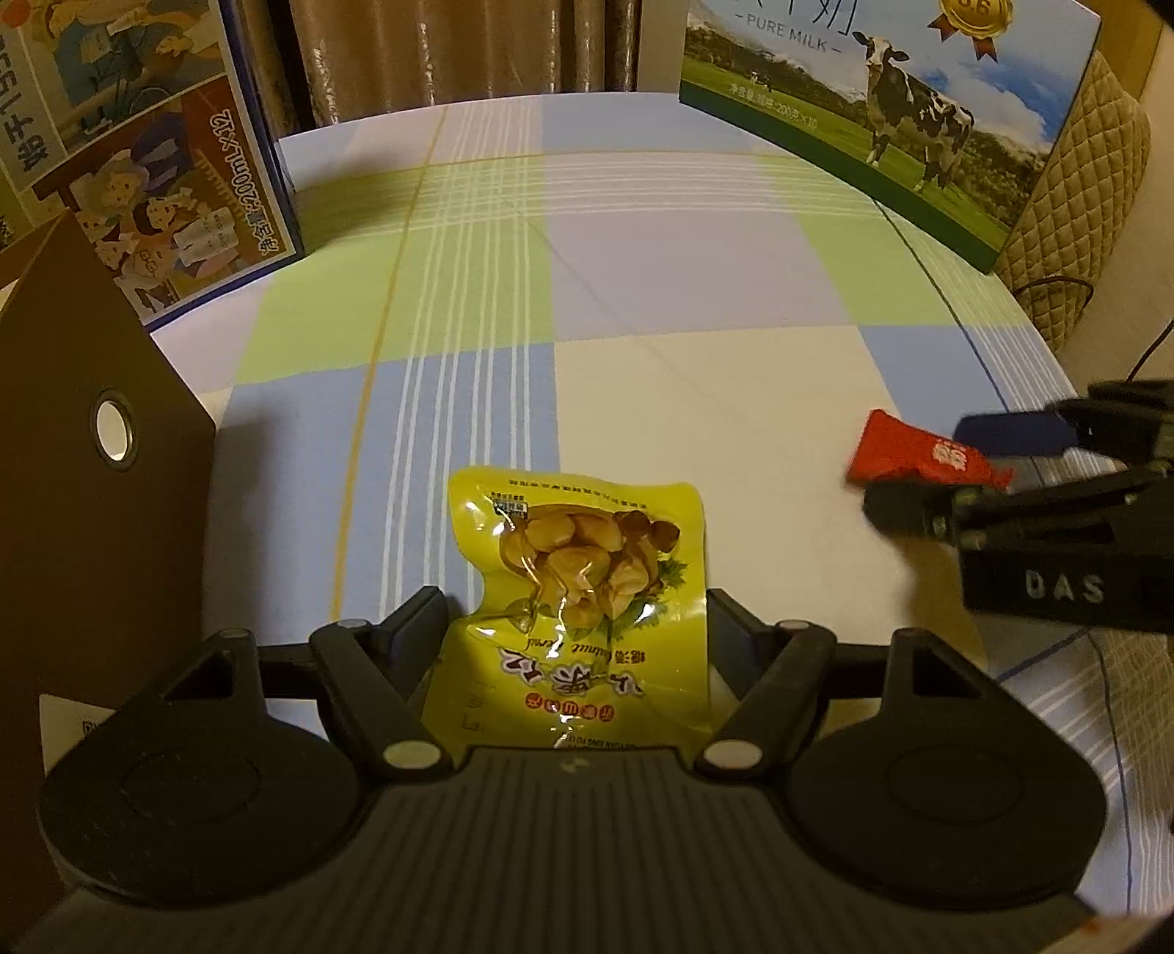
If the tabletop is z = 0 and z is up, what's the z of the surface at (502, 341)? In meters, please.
0.000 meters
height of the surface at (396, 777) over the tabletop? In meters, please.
0.096 meters
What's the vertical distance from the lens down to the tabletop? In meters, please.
0.163 meters
